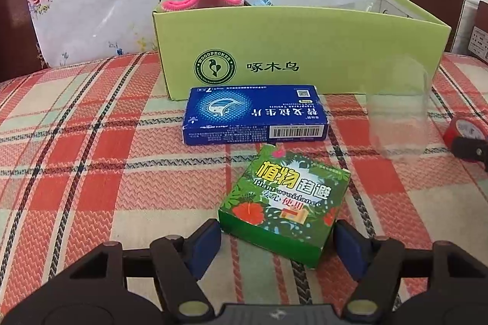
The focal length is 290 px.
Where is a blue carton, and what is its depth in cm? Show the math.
Position in the image: (250, 113)
Edge pixels: (184, 116), (324, 111)
Size in pixels = √((324 - 184)² + (116 - 111)²) = 140 px
Physical size ≈ 10.7 cm
Distance from the camera = focal length × physical size / size in pixels = 290 × 10.7 / 140 = 22.2 cm
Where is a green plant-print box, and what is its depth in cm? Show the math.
Position in the image: (284, 203)
Edge pixels: (237, 181), (333, 221)
Size in pixels = √((333 - 237)² + (221 - 181)²) = 104 px
Physical size ≈ 5.6 cm
Distance from the camera = focal length × physical size / size in pixels = 290 × 5.6 / 104 = 15.6 cm
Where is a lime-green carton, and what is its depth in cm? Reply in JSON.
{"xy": [335, 35], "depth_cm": 22.2}
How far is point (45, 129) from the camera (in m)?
0.212
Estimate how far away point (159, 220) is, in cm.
16.2
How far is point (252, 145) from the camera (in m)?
0.213
